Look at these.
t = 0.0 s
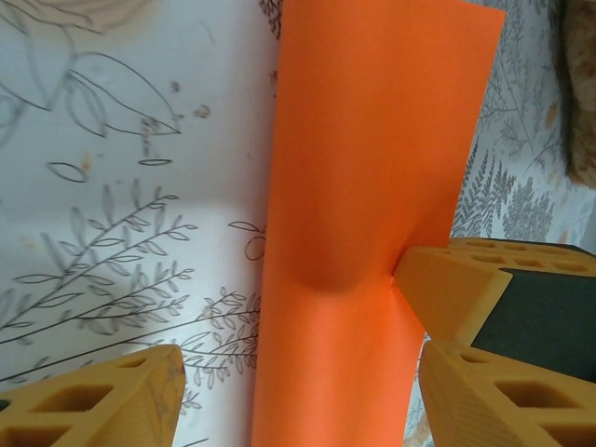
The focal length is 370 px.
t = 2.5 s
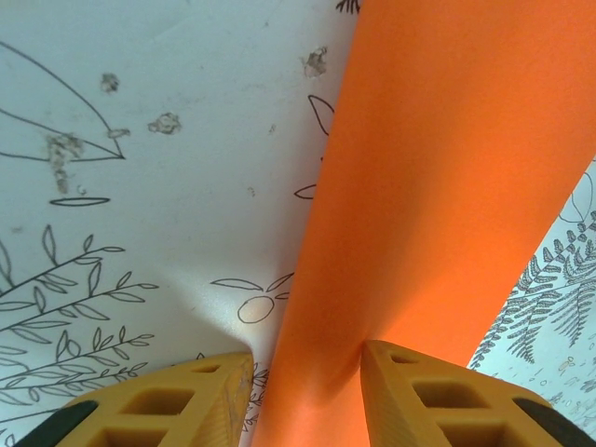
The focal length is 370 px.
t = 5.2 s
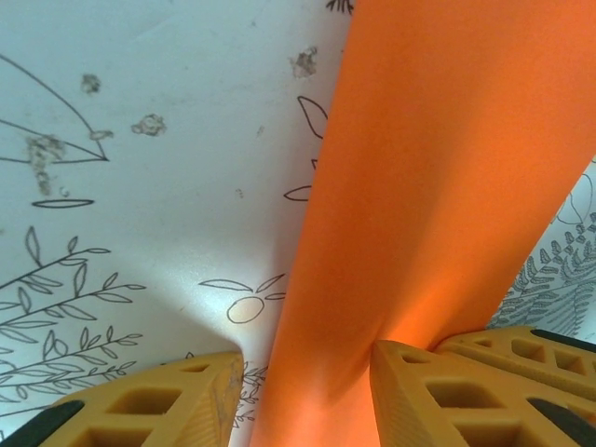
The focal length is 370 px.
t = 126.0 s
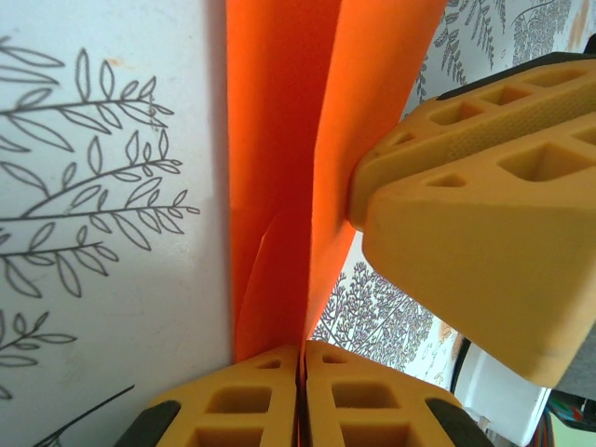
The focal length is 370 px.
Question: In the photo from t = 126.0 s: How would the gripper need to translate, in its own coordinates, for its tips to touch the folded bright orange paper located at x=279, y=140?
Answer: Left: 0 centimetres, up: 6 centimetres, forward: 0 centimetres

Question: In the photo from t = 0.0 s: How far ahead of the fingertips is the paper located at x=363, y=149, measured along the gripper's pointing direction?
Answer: 4 centimetres

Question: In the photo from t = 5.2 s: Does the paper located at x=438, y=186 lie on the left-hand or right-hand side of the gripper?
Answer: Right

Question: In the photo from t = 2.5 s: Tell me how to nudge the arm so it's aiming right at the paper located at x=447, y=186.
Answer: Right: 3 centimetres, up: 4 centimetres

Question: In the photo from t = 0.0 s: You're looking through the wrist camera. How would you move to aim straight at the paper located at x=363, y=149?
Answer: Right: 2 centimetres, up: 4 centimetres

